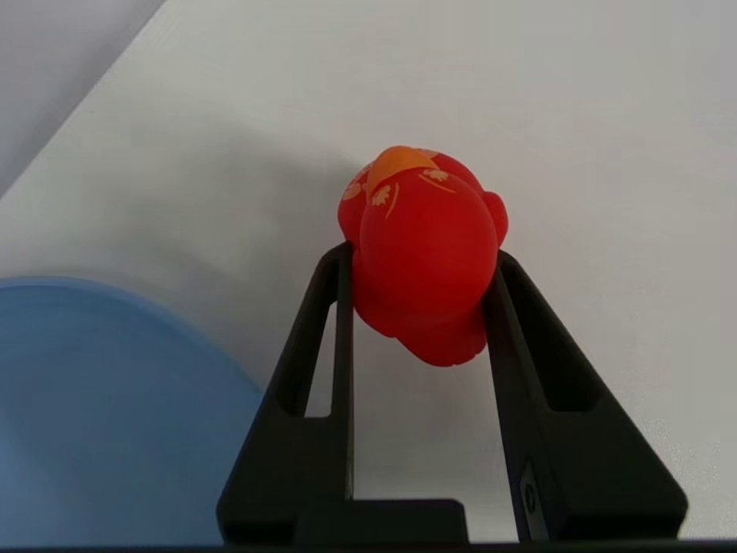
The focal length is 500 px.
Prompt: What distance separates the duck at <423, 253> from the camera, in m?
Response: The duck at <423, 253> sits about 0.097 metres away.

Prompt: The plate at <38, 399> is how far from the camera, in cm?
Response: The depth is 17.3 centimetres.

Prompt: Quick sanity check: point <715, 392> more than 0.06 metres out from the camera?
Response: yes

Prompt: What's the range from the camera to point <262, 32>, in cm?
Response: I'd say 19.9 centimetres.

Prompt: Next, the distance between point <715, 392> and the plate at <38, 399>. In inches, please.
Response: They're about 8.5 inches apart.

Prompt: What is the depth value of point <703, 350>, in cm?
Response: Its depth is about 14.1 centimetres.

